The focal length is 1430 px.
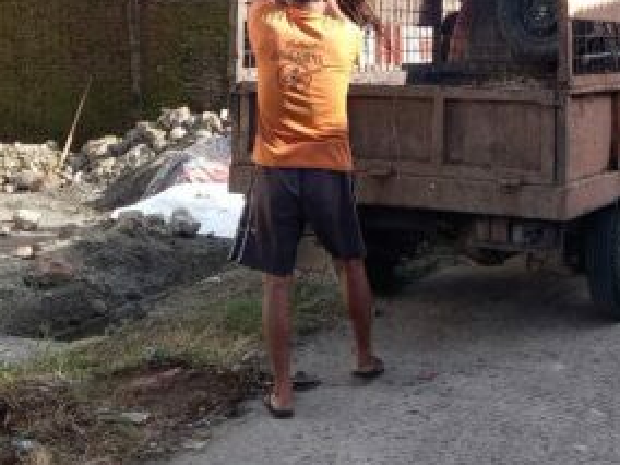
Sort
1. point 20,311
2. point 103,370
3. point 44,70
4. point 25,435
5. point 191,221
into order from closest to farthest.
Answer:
point 25,435 → point 103,370 → point 20,311 → point 191,221 → point 44,70

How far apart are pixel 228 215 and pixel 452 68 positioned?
265cm

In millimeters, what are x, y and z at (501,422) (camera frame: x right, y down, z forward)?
(785, 782, 5827)

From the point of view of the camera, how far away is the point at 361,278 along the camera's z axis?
6360 millimetres

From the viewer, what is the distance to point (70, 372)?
642 centimetres

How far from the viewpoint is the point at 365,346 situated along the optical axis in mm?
6492

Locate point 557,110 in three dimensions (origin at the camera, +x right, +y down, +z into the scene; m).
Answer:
(1.17, -0.58, 6.68)

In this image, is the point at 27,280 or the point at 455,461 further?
the point at 27,280

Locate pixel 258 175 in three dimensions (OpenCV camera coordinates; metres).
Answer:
(-0.22, -0.24, 6.16)

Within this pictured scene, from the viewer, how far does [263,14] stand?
6210 millimetres

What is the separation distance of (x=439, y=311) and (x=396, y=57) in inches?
76.4

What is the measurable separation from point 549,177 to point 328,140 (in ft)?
3.92

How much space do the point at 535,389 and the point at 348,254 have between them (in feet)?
3.40

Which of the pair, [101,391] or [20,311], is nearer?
[101,391]

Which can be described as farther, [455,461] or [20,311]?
[20,311]

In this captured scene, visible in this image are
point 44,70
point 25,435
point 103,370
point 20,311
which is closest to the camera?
point 25,435

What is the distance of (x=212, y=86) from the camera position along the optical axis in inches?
603

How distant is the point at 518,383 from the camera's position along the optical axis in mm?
6429

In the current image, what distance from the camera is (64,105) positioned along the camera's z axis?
16109 millimetres

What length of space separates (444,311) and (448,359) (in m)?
1.03

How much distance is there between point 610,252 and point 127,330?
2.57m

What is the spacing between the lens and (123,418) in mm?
5714

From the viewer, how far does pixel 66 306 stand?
338 inches
